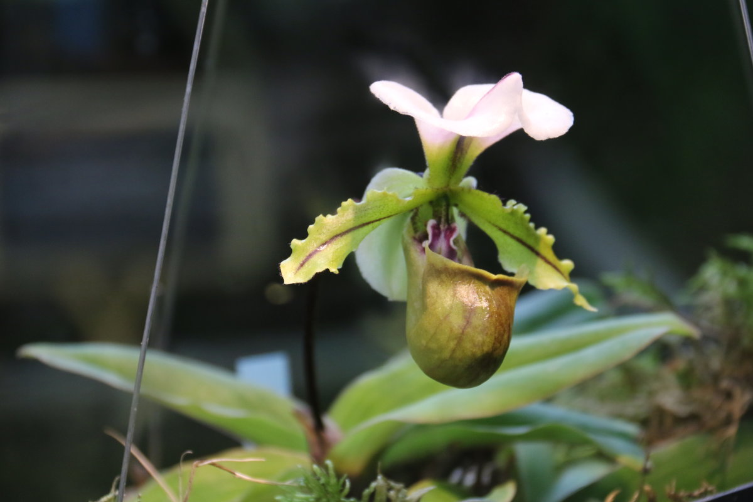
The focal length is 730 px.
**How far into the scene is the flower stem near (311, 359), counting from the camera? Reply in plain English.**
I'd say 17.7 cm.

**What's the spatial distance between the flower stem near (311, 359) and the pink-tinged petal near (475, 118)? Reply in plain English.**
It comes to 7.4 cm.

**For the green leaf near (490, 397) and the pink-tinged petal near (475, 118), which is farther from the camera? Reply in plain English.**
It would be the green leaf.

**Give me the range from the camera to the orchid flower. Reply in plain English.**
Looks like 15.7 cm.

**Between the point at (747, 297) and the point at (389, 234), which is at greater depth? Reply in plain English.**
The point at (747, 297) is the farther one.

